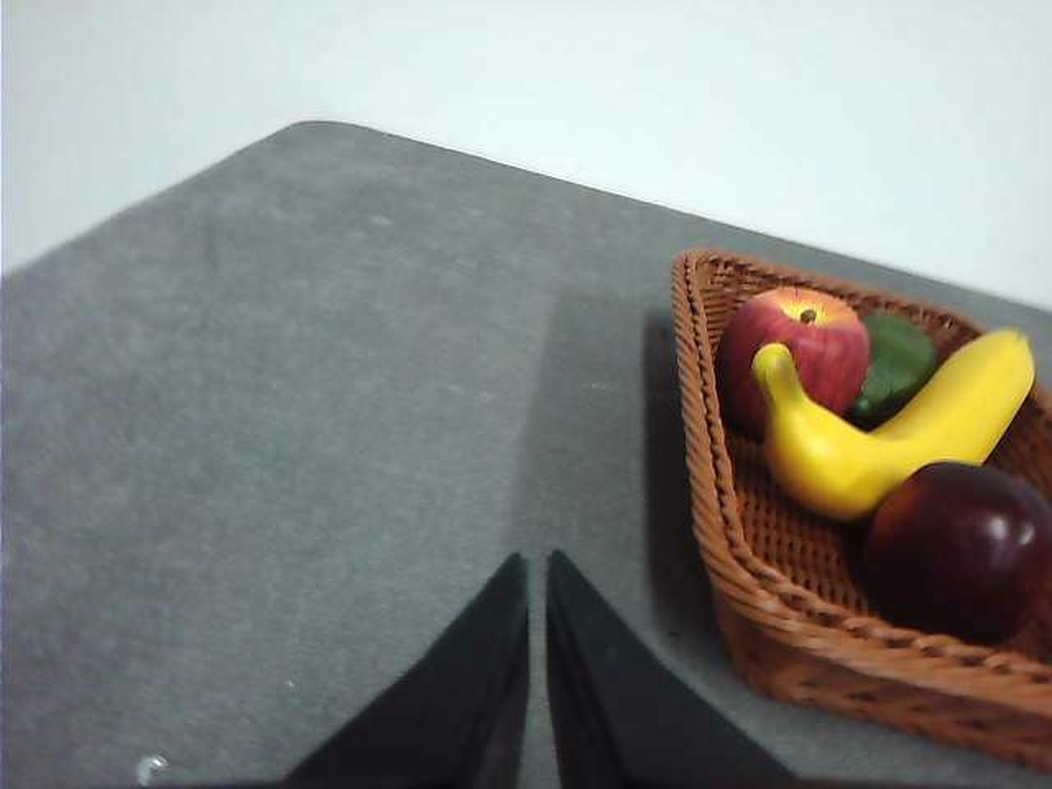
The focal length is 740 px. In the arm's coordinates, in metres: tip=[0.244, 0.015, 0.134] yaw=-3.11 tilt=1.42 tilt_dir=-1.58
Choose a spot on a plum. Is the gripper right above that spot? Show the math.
Plum: pixel (957, 548)
Where the gripper would land: below the image
Error right in the image ≈ 0.162 m
Error up in the image ≈ 0.109 m
Image right, in the arm's axes = (cos(yaw), sin(yaw)) = (cos(-3.11), sin(-3.11)) = (-1.000, -0.032)
Image up, in the arm's axes = (-sin(yaw), cos(yaw)) = (0.032, -1.000)
Move = error right * image right + error up * image up = 0.162 * (-1.000, -0.032) + 0.109 * (0.032, -1.000) = (-0.159, -0.114) m
Goal = tip + move = (0.244, 0.015) + (-0.159, -0.114) = (0.085, -0.099) m
Distance to move = sqrt((-0.159)^2 + (-0.114)^2) = 0.196 m
Lined up (within 0.02 m)? 0.196 >= 0.02, so no
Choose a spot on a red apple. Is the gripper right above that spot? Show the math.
Red apple: pixel (801, 346)
Where the gripper would land: below the image
Error right in the image ≈ 0.129 m
Error up in the image ≈ 0.211 m
Image right, in the arm's axes = (cos(yaw), sin(yaw)) = (cos(-3.11), sin(-3.11)) = (-1.000, -0.032)
Image up, in the arm's axes = (-sin(yaw), cos(yaw)) = (0.032, -1.000)
Move = error right * image right + error up * image up = 0.129 * (-1.000, -0.032) + 0.211 * (0.032, -1.000) = (-0.122, -0.215) m
Goal = tip + move = (0.244, 0.015) + (-0.122, -0.215) = (0.122, -0.200) m
Distance to move = sqrt((-0.122)^2 + (-0.215)^2) = 0.247 m
Lined up (within 0.02 m)? 0.247 >= 0.02, so no
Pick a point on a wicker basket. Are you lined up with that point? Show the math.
Wicker basket: pixel (722, 551)
Where the gripper would land: below the image
Error right in the image ≈ 0.068 m
Error up in the image ≈ 0.079 m
Image right, in the arm's axes = (cos(yaw), sin(yaw)) = (cos(-3.11), sin(-3.11)) = (-1.000, -0.032)
Image up, in the arm's axes = (-sin(yaw), cos(yaw)) = (0.032, -1.000)
Move = error right * image right + error up * image up = 0.068 * (-1.000, -0.032) + 0.079 * (0.032, -1.000) = (-0.065, -0.081) m
Goal = tip + move = (0.244, 0.015) + (-0.065, -0.081) = (0.179, -0.066) m
Distance to move = sqrt((-0.065)^2 + (-0.081)^2) = 0.104 m
Lined up (within 0.02 m)? 0.104 >= 0.02, so no
